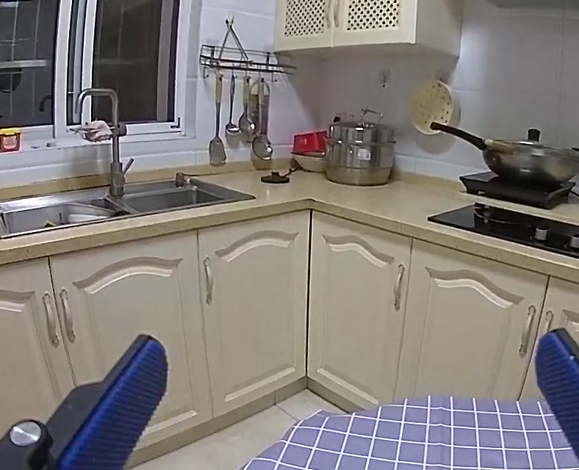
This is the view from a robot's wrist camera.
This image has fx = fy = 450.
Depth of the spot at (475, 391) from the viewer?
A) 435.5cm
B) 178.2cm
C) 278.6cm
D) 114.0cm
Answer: D
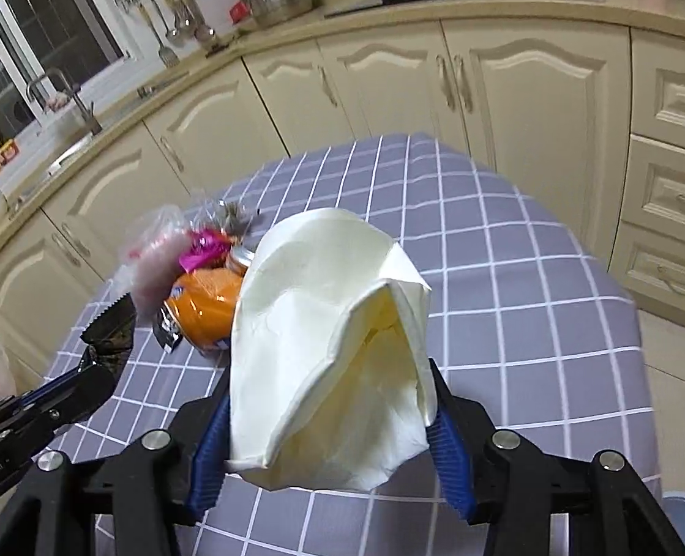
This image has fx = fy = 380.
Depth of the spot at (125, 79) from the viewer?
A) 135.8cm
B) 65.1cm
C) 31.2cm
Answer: A
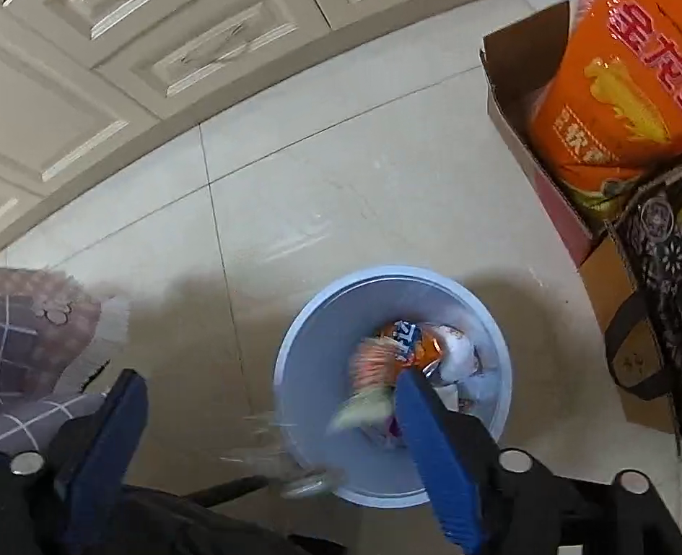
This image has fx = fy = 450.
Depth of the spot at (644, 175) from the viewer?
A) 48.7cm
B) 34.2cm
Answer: A
